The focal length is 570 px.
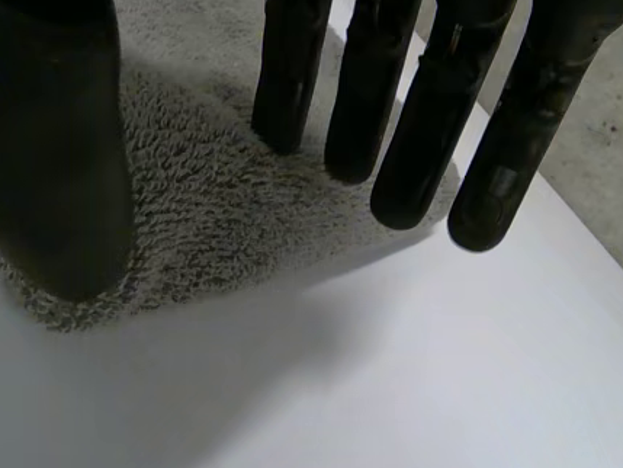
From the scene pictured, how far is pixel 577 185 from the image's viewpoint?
58.3 centimetres

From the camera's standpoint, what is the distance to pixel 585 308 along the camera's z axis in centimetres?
45.2

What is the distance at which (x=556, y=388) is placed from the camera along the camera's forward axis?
36.7cm

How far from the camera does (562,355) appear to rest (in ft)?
1.283

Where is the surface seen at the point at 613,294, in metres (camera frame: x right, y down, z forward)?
(0.266, 0.054, 0.506)

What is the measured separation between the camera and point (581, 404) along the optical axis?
373mm

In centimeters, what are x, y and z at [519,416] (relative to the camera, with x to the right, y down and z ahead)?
(12.2, 10.7, 33.2)

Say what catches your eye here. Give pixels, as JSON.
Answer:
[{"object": "towel", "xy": [202, 198]}]

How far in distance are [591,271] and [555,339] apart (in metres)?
0.139

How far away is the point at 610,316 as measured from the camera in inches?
18.61

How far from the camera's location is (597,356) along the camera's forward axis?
0.417 metres

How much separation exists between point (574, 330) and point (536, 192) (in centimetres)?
16.5

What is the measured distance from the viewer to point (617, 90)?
0.552 m

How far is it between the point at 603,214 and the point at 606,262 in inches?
2.26
